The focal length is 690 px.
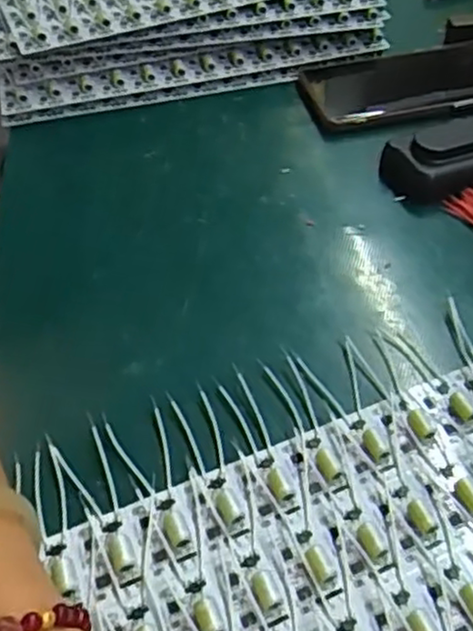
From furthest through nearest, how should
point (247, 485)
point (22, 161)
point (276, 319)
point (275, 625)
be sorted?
point (22, 161) > point (276, 319) > point (247, 485) > point (275, 625)

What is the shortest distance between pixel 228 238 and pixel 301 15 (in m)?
0.213

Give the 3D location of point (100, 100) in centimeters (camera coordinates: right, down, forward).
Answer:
(-9.8, -15.4, 48.6)

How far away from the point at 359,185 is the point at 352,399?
0.157 metres

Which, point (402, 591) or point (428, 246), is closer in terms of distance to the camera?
point (402, 591)

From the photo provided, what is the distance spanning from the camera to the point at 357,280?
14.57 inches

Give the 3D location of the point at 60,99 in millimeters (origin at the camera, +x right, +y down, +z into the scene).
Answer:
(-125, -153, 480)

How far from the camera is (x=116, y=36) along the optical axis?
476 mm

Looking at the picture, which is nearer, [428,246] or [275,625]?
[275,625]

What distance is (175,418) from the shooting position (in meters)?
0.317

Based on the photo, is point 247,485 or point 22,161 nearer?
point 247,485

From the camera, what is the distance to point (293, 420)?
31.7cm

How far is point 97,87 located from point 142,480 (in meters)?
0.302

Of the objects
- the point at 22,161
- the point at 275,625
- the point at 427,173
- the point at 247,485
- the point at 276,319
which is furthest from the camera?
the point at 22,161

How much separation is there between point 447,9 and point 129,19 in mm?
279

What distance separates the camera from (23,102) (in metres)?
0.477

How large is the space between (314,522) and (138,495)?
73 millimetres

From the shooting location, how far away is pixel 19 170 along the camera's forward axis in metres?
0.449

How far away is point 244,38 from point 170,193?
0.508 feet

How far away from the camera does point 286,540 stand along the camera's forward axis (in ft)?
0.928

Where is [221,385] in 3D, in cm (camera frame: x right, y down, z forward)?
(-0.7, 3.2, 32.7)

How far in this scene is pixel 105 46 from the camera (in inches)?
18.97

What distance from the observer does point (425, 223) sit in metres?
0.398
